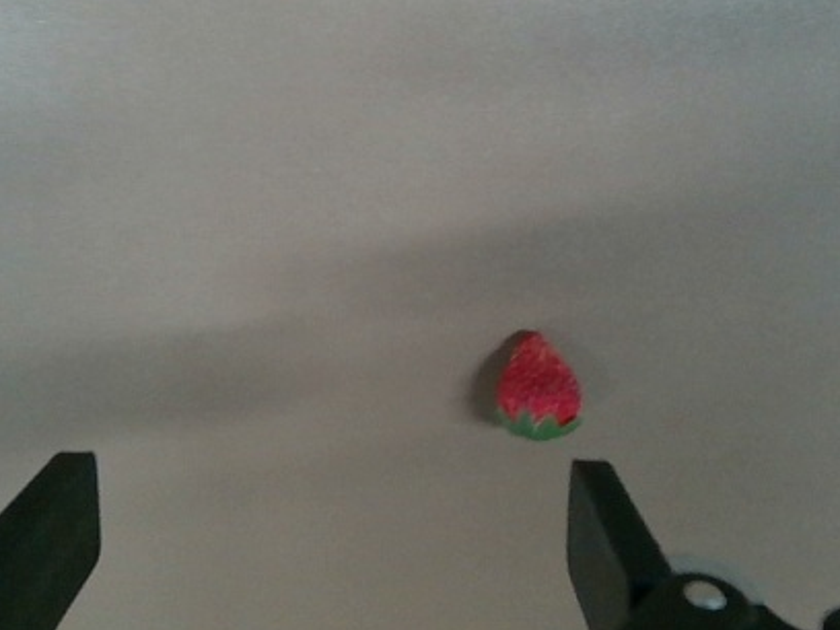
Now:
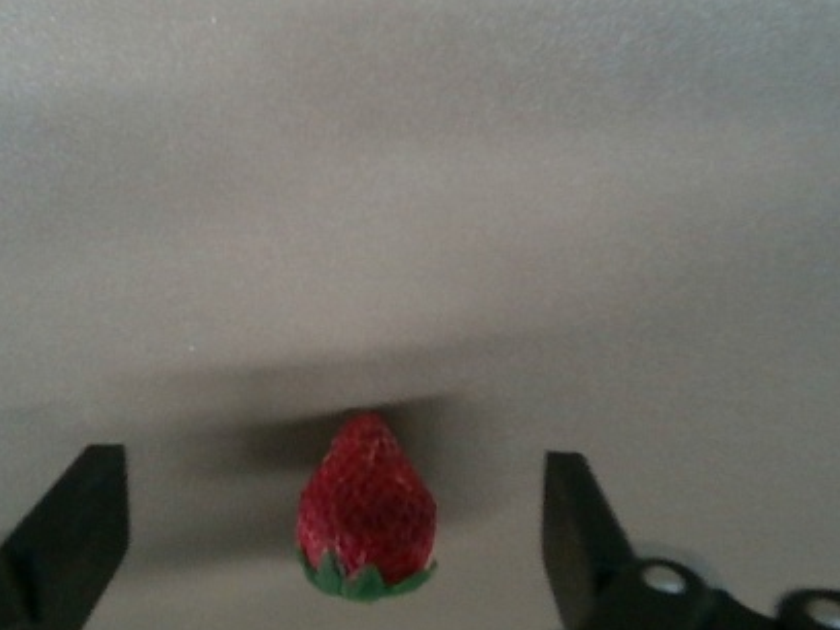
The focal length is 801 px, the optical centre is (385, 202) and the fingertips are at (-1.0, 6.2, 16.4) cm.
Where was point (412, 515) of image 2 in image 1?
[570, 389]
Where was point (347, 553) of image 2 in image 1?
[535, 410]
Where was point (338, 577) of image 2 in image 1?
[530, 424]
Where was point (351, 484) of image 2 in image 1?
[533, 372]
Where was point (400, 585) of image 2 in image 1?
[565, 428]
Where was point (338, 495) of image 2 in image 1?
[527, 377]
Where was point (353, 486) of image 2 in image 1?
[534, 373]
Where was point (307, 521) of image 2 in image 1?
[507, 392]
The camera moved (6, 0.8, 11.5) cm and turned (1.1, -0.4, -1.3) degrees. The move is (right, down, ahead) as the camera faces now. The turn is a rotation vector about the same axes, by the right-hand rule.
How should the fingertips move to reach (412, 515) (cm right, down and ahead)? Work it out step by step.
Match in image 1: (570, 389)
Lens distortion: small
Corrected for the turn = (570, 389) rotated by (-1.1, 0.4, 1.3) degrees = (572, 410)
Shift in x = 572 - 412 = 160 px
Pixels from centre = 572 - 385 = 187 px
Depth = (focal length · move right - pixels from centre · move ahead) / shift = (801 · 6 - 187 · 11.5) / 160 = (4806 - 2150.5) / 160 = 2655.5 / 160 = 16.6 cm
Right of the camera = (x - centre x) · depth / focal length = (412 - 385) · 16.6 / 801 = 0.6 cm
Down from the camera = (y - centre y) · depth / focal length = (515 - 202) · 16.6 / 801 = 6.5 cm
Offset = (right, down, depth) - fingertips = (0.6, 6.5, 16.6) - (-1.0, 6.2, 16.4) = (1.6, 0.3, 0.2) cm
Between the fingers? yes
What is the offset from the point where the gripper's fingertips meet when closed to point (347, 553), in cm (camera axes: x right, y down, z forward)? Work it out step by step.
Match in image 1: (535, 410)
Lens distortion: small
Corrected for the turn = (535, 410) rotated by (-1.1, 0.4, 1.3) degrees = (537, 430)
Shift in x = 537 - 347 = 190 px
Pixels from centre = 537 - 385 = 152 px
Depth = (focal length · move right - pixels from centre · move ahead) / shift = (801 · 6 - 152 · 11.5) / 190 = (4806 - 1748) / 190 = 3058 / 190 = 16.1 cm
Right of the camera = (x - centre x) · depth / focal length = (347 - 385) · 16.1 / 801 = -0.8 cm
Down from the camera = (y - centre y) · depth / focal length = (553 - 202) · 16.1 / 801 = 7.1 cm
Offset = (right, down, depth) - fingertips = (-0.8, 7.1, 16.1) - (-1.0, 6.2, 16.4) = (0.2, 0.9, -0.3) cm
Between the fingers? yes
